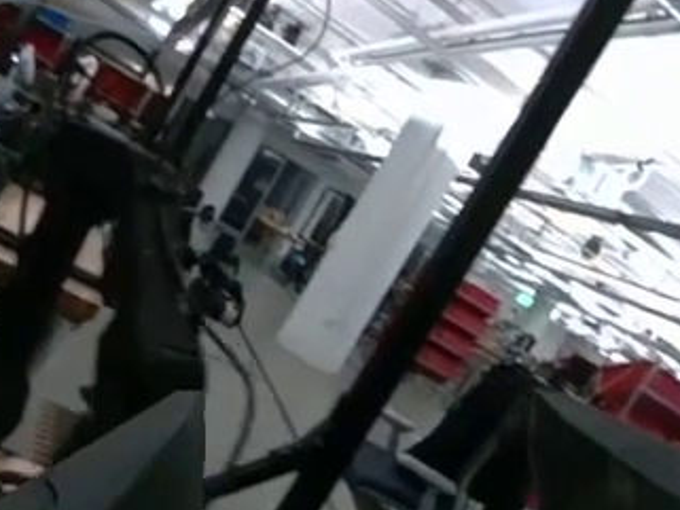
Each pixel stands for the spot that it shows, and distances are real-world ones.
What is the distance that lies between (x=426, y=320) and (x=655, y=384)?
12.477 feet

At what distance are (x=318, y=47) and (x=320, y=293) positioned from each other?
1840mm

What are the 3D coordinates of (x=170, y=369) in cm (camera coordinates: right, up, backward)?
(-11.6, -7.9, -46.2)

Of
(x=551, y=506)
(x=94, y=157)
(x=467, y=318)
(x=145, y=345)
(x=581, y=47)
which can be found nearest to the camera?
(x=551, y=506)

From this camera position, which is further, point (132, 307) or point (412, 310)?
point (412, 310)

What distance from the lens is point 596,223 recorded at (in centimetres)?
500.1

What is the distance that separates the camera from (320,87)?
5377mm

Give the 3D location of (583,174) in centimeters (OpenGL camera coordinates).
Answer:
(171.8, 56.2, -498.0)

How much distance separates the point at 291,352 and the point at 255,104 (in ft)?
6.29

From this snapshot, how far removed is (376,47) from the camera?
5.24 metres

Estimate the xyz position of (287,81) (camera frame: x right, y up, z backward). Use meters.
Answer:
(-0.410, 1.313, -5.323)

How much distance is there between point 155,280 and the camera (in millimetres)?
506

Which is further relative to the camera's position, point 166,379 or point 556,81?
point 556,81

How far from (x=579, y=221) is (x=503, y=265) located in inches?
25.05

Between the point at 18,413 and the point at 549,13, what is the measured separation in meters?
3.99

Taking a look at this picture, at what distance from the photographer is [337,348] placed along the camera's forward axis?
16.829 ft

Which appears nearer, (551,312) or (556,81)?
(556,81)

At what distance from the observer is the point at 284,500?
0.75 m

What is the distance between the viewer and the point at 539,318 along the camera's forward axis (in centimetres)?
522.2

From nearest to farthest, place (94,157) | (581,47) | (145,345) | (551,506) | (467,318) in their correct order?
(551,506)
(145,345)
(94,157)
(581,47)
(467,318)

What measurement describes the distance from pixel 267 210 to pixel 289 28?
53.29 inches

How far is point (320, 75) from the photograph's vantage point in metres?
5.33

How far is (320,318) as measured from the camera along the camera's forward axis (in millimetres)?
5114
